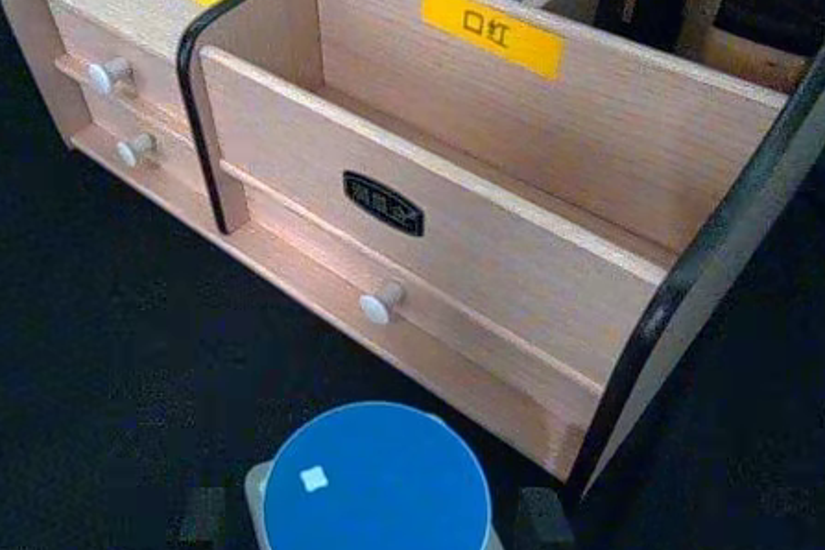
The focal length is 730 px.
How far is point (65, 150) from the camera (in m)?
0.351
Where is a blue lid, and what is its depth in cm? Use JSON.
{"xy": [377, 497], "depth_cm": 16.9}
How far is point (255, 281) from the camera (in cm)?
29.0
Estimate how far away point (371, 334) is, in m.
0.260
